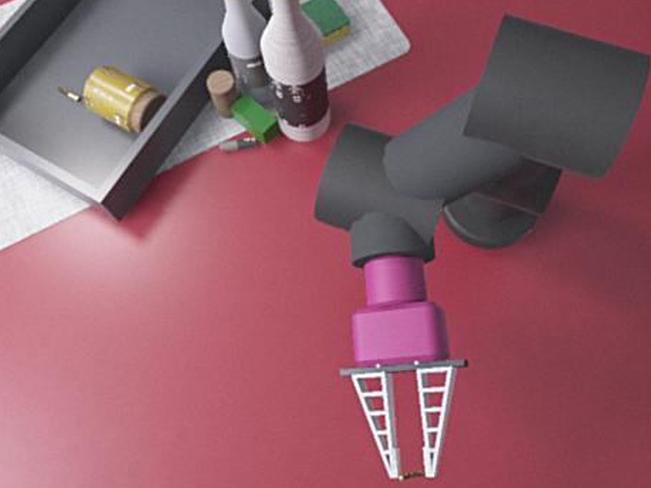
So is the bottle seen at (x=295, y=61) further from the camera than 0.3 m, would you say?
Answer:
Yep.
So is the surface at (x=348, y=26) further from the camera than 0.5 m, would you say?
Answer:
Yep.
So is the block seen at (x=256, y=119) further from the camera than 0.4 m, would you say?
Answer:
Yep.
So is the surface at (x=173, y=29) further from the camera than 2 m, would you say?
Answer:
Nope.
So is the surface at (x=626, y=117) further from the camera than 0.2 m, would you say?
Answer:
Yep.
